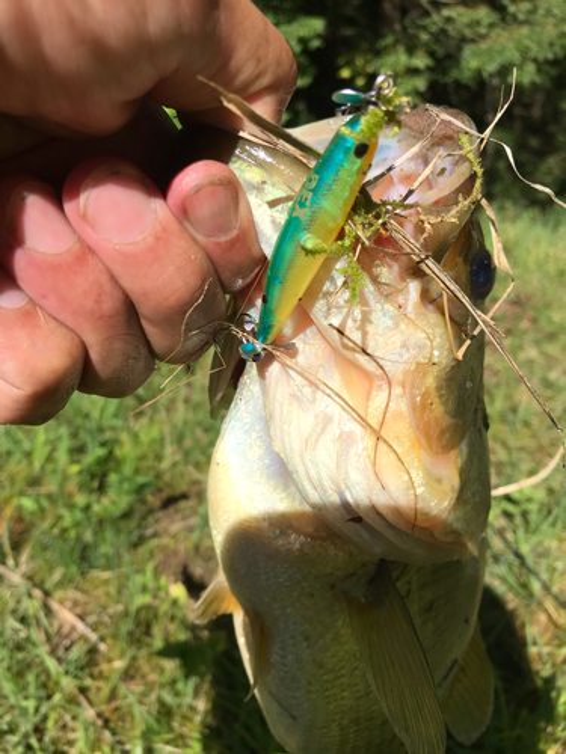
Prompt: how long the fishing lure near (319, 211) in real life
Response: I'd say 7 cm.

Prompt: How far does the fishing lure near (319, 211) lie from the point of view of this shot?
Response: The camera is 18 cm from the fishing lure near (319, 211).

